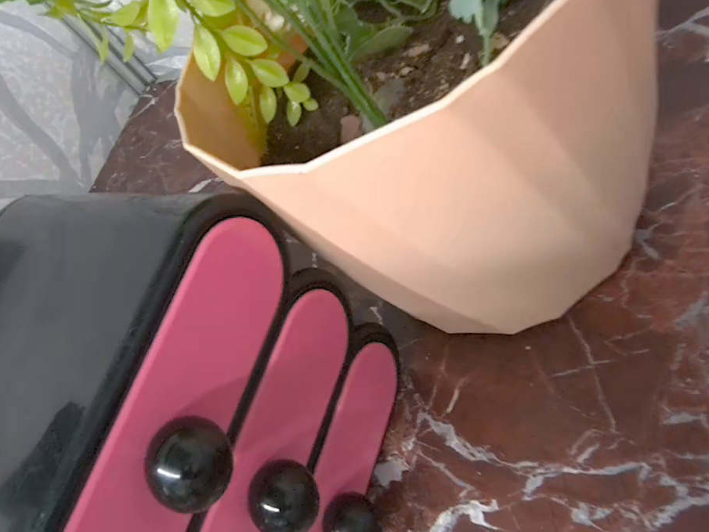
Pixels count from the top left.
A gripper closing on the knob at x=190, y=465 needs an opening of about 1 in.
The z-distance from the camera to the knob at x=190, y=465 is 7 in.
